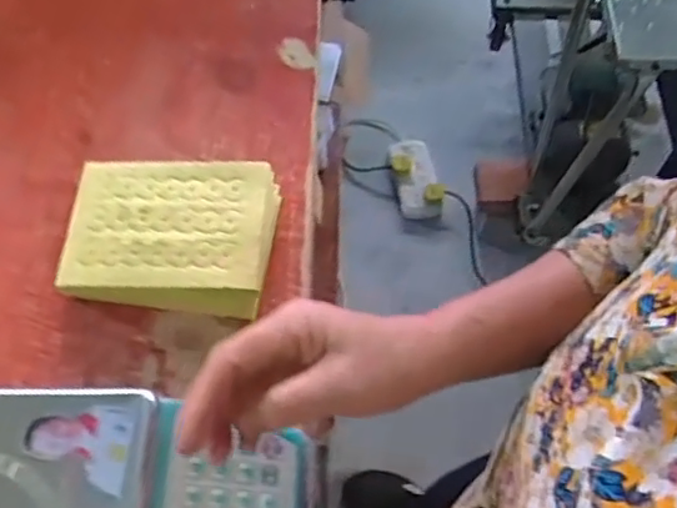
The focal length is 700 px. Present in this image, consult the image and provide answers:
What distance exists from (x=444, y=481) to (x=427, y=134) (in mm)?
919

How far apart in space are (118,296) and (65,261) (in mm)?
49

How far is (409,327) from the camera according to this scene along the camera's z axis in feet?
1.294

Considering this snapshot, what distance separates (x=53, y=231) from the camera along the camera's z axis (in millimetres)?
622

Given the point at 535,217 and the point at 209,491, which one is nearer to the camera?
the point at 209,491

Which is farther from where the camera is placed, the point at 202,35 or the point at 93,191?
the point at 202,35

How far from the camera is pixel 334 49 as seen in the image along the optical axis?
114.7cm

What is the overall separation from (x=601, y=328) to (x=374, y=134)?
149.2 centimetres

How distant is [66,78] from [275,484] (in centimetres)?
44.8

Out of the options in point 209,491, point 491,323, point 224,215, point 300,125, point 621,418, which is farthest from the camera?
point 300,125

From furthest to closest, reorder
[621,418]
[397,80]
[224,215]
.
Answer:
[397,80] > [224,215] > [621,418]

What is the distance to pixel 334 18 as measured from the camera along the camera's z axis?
3.803 feet

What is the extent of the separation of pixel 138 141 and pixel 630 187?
435mm

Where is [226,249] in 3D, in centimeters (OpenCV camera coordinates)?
(-8.9, -0.4, 56.0)

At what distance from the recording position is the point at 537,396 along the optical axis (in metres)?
0.351

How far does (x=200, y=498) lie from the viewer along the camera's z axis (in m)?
0.448

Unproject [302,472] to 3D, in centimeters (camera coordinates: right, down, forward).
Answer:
(-2.5, 15.1, 48.8)

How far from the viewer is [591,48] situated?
146.0 centimetres

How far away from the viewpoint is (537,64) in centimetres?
170.9

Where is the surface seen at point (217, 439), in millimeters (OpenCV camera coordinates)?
(-63, 98, 372)

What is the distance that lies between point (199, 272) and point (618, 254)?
1.008 ft

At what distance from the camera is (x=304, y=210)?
0.624 metres
